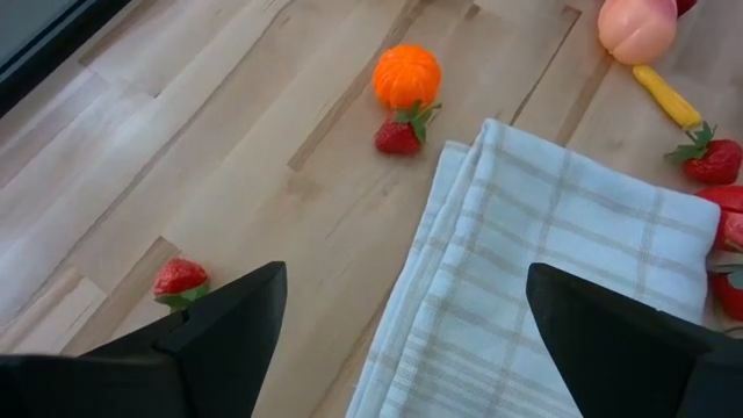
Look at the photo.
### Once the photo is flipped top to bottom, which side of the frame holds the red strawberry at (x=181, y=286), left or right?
Left.

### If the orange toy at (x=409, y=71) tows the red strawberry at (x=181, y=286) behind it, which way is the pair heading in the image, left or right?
Right.

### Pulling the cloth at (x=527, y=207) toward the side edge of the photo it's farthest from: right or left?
Left.

